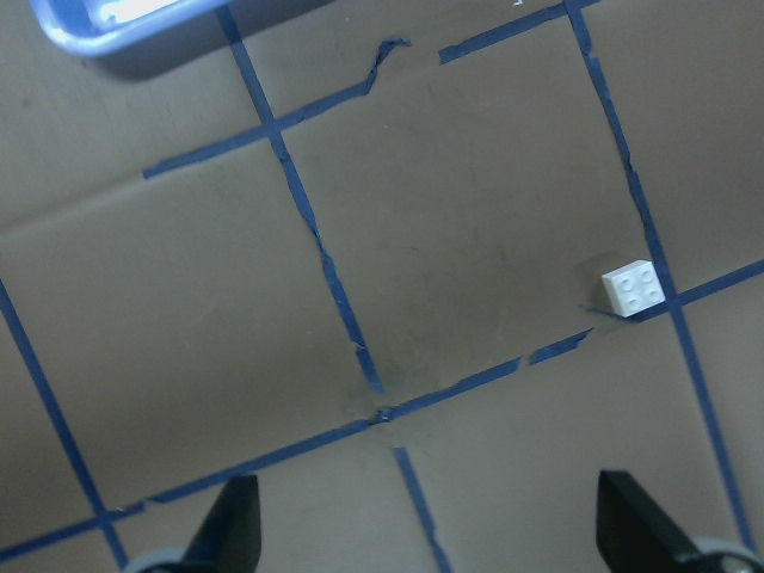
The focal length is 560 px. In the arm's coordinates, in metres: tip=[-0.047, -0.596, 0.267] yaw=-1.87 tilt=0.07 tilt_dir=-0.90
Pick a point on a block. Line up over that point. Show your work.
Block: at (633, 285)
Going straight down, the gripper lands at: (386, 343)
Gap right in the image ≈ 0.181 m
Gap up in the image ≈ 0.041 m
Image right, in the arm's axes = (cos(yaw), sin(yaw)) = (cos(-1.87), sin(-1.87)) = (-0.295, -0.956)
Image up, in the arm's axes = (-sin(yaw), cos(yaw)) = (0.956, -0.295)
Move = gap right * image right + gap up * image up = 0.181 * (-0.295, -0.956) + 0.041 * (0.956, -0.295) = (-0.014, -0.185) m
New position = tip + move = (-0.047, -0.596) + (-0.014, -0.185) = (-0.061, -0.781) m
Distance to move = sqrt((-0.014)^2 + (-0.185)^2) = 0.186 m
Lined up before moving (within 0.02 m)? 0.186 >= 0.02, so no
